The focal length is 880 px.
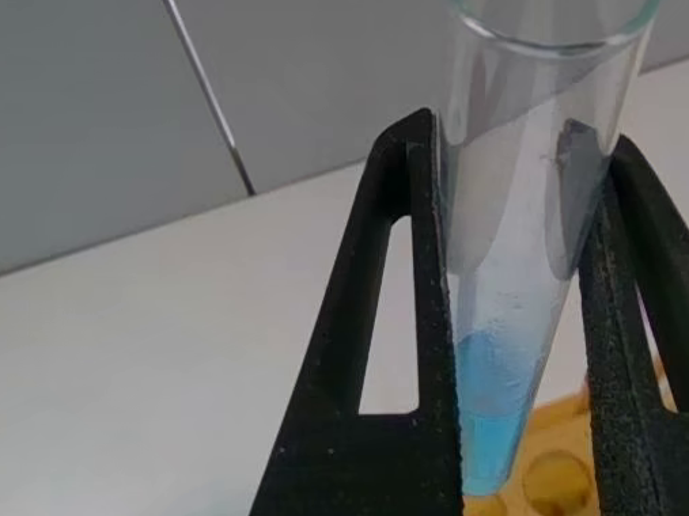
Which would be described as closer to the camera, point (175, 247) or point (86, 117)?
point (86, 117)

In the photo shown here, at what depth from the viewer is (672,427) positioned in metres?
0.08

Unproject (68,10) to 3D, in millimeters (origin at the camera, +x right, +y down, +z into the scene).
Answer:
(-102, -93, 330)

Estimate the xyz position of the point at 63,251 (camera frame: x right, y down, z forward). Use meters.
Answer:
(-0.141, -0.004, 0.462)

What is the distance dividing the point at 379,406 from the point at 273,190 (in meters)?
0.13

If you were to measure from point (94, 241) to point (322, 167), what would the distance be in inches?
4.79

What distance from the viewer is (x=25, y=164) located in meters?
0.40

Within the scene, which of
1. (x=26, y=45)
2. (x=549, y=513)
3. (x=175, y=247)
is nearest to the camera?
(x=549, y=513)

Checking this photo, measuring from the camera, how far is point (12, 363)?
0.44 metres

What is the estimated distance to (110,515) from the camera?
40.1 cm

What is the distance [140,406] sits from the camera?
0.42 meters

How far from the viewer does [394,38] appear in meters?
0.39

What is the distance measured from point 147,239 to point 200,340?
2.61 inches

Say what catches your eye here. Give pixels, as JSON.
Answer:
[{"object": "tube", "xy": [541, 98]}]

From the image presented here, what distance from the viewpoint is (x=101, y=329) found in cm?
44.4

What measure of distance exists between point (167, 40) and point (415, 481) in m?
0.31

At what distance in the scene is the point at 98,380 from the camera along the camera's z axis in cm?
43.2

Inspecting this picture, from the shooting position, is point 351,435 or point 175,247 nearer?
point 351,435
